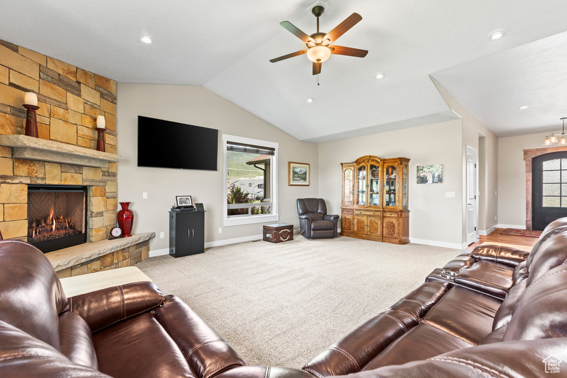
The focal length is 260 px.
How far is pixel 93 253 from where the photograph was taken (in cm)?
321

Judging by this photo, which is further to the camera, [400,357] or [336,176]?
[336,176]

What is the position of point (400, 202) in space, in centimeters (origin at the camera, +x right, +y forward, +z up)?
(254, 558, -29)

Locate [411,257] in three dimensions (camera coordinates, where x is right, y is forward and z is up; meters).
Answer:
(2.20, 4.42, -1.18)

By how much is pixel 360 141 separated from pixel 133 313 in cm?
619

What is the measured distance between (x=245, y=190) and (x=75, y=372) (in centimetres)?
580

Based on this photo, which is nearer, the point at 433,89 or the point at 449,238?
the point at 433,89

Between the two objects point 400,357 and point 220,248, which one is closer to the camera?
point 400,357

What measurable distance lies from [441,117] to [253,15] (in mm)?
3932

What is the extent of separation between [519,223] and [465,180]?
13.5ft

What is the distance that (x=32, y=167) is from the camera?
9.62 ft

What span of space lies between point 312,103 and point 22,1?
413 cm

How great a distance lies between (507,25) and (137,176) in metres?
5.44

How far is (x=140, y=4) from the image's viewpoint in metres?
2.50

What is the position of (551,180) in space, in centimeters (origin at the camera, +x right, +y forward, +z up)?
(739, 709, 24)

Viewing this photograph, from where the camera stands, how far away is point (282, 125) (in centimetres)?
631

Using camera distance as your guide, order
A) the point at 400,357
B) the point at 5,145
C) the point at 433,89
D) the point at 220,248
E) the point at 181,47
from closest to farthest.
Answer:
the point at 400,357
the point at 5,145
the point at 181,47
the point at 433,89
the point at 220,248

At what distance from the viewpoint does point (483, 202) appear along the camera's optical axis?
6664 mm

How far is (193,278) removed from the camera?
3400 mm

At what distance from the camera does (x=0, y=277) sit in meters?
0.79

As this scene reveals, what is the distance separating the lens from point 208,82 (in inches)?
192

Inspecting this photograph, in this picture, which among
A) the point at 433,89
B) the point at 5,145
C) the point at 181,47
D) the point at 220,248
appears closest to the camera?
the point at 5,145

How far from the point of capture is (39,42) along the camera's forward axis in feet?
9.29
